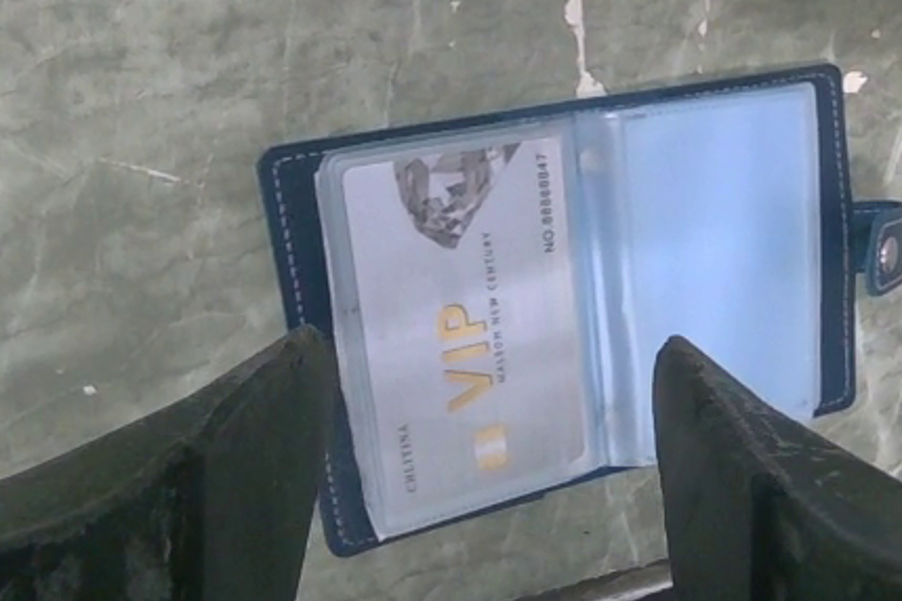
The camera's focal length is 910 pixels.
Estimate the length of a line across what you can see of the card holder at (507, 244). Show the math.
Actual size ≈ 9.8 cm
Edge pixels: (566, 105), (632, 464)
Size in the image = sqrt((632 - 566)^2 + (464 - 105)^2) = 365 px
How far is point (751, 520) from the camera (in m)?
0.09
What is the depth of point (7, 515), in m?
0.07
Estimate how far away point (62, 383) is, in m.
0.20
